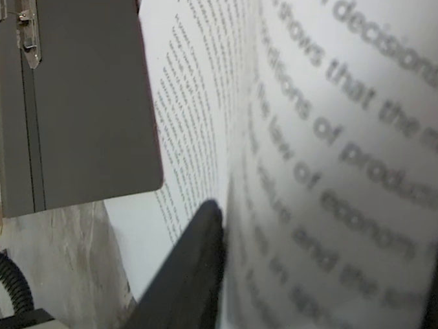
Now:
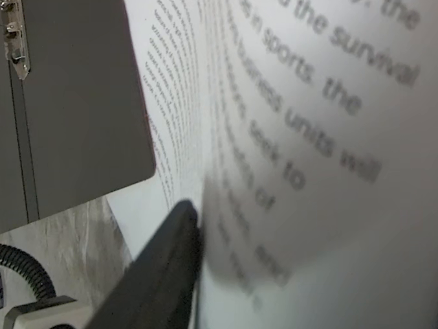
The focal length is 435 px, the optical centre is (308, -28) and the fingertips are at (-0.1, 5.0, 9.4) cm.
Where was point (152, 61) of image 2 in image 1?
[170, 67]
